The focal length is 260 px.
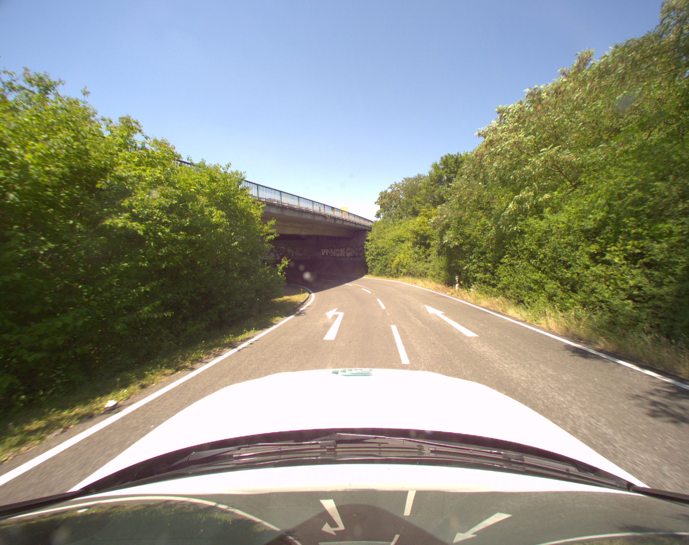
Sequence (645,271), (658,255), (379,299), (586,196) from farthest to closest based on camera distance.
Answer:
1. (379,299)
2. (586,196)
3. (645,271)
4. (658,255)

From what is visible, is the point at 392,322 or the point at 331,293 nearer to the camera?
the point at 392,322

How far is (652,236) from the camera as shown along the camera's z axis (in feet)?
16.7

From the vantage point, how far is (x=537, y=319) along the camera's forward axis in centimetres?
688

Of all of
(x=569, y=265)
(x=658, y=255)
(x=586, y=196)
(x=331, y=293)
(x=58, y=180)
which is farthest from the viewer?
(x=331, y=293)

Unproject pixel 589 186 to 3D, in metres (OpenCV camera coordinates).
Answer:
(6.86, -2.36, 7.35)

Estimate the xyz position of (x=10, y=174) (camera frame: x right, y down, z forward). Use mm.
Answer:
(-4147, -1163, 3157)

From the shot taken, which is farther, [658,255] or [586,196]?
[586,196]

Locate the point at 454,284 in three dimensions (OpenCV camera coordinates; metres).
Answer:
(6.21, 0.76, 15.19)

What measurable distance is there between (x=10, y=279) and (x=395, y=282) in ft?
68.8

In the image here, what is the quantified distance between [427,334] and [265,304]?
651 cm

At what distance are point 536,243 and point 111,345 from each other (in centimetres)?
1128

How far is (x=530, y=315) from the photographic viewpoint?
7151mm

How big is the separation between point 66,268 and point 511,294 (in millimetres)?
11667

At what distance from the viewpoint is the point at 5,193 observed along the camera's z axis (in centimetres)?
342

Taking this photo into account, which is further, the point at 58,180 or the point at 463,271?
the point at 463,271

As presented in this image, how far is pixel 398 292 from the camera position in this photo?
15.9 meters

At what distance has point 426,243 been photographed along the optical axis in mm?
23749

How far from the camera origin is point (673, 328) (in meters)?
4.44

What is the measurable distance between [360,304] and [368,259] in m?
20.8

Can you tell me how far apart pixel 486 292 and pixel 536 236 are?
394 centimetres

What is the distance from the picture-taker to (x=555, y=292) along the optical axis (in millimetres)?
7161

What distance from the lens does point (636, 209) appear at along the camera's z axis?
496cm
